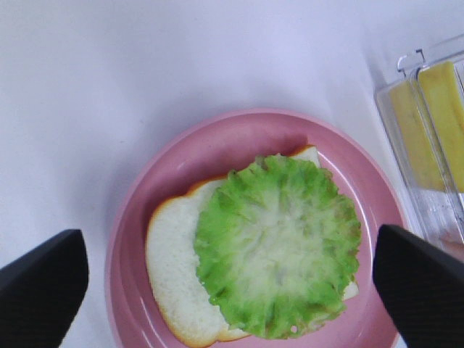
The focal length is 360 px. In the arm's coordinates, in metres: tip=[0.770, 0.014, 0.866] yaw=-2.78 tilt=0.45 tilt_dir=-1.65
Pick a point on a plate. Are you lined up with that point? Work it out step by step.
Plate: pixel (225, 143)
Going straight down, the gripper lands at: (192, 215)
Error right in the picture ~ 0.023 m
Error up in the picture ~ 0.048 m
Picture right, in the arm's axes = (cos(yaw), sin(yaw)) = (cos(-2.78), sin(-2.78)) = (-0.935, -0.354)
Picture up, in the arm's axes = (-sin(yaw), cos(yaw)) = (0.354, -0.935)
Move = error right * picture right + error up * picture up = 0.023 * (-0.935, -0.354) + 0.048 * (0.354, -0.935) = (-0.005, -0.053) m
Target = tip + move = (0.770, 0.014) + (-0.005, -0.053) = (0.765, -0.039) m
Length of the move = sqrt((-0.005)**2 + (-0.053)**2) = 0.053 m
Lined up (within 0.02 m)? 0.053 >= 0.02, so no
